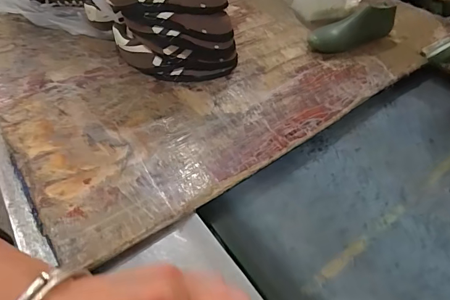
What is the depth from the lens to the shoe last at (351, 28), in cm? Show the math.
Edge pixels: (308, 46), (395, 13)
Real size parallel to the image plane ~ 24.2 cm
Apparent size = sqrt((395 - 308)**2 + (46 - 13)**2) = 93 px
Focal length ~ 350 px
Distance = focal length * real size / apparent size = 350 * 24.2 / 93 = 91.1 cm
